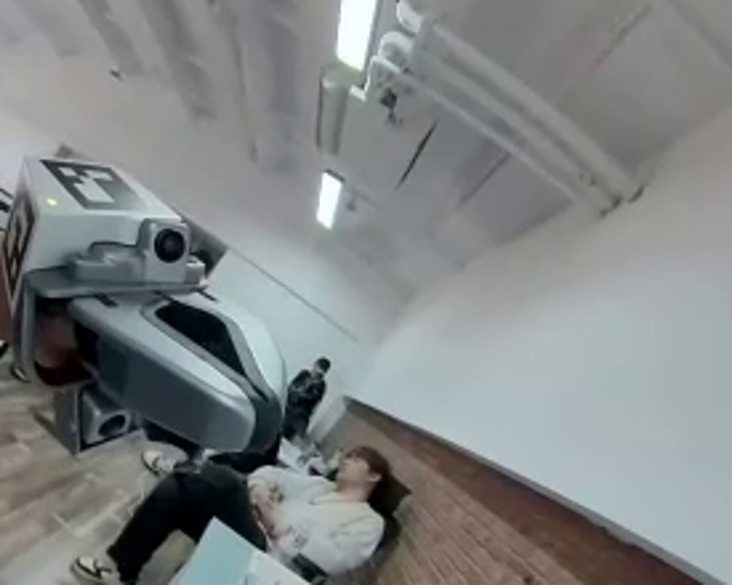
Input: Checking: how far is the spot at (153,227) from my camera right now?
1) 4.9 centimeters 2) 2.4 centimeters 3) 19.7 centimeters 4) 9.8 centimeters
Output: 3
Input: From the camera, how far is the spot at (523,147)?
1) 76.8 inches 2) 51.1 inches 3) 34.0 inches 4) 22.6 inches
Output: 1
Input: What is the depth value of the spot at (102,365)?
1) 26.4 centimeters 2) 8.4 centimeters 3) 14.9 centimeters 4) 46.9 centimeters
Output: 3
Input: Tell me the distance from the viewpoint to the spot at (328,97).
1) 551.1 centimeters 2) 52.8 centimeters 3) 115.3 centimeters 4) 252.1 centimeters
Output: 4
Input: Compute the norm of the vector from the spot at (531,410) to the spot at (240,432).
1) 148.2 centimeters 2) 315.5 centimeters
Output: 1
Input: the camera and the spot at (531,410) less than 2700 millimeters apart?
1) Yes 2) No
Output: 1
